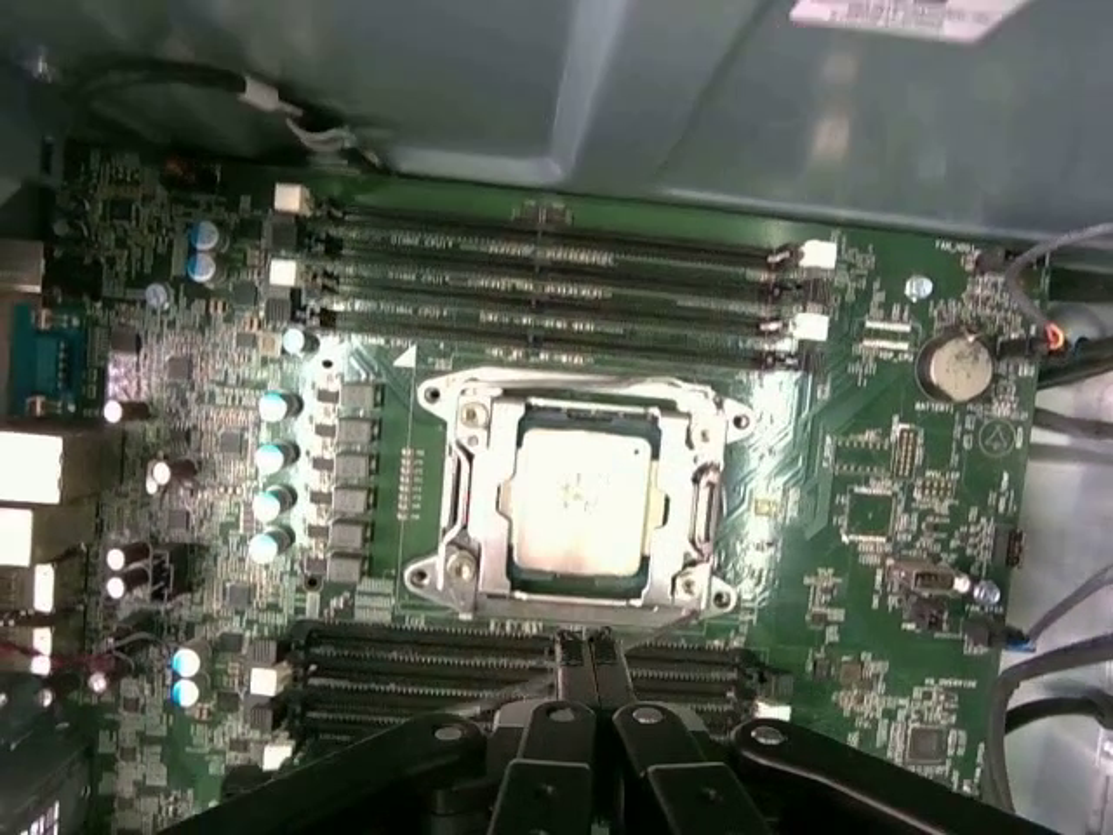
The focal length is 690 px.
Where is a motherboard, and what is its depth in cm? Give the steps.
Position in the image: (426, 425)
Edge pixels: (96, 488), (1020, 562)
Apparent size = sqrt((1020 - 96)**2 + (562 - 488)**2) = 927 px
True size ~ 28.4 cm
Depth = focal length * true size / apparent size = 690 * 28.4 / 927 = 21.1 cm
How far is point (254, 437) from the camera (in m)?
0.208
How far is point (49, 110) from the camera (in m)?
0.159
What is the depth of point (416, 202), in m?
0.205
